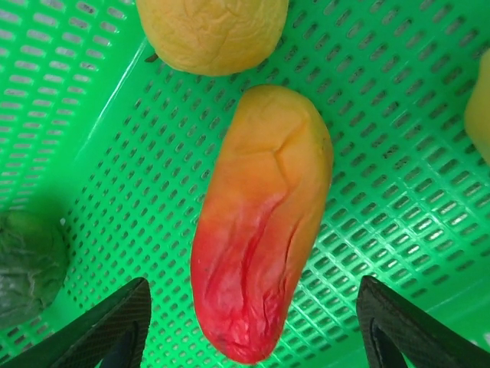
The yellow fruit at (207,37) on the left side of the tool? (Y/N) Y
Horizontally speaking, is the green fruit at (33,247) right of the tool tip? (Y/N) N
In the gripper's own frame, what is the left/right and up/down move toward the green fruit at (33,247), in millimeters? 123mm left and 31mm down
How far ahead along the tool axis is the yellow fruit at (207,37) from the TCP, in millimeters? about 37mm
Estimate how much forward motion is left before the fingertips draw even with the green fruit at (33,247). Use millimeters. about 62mm
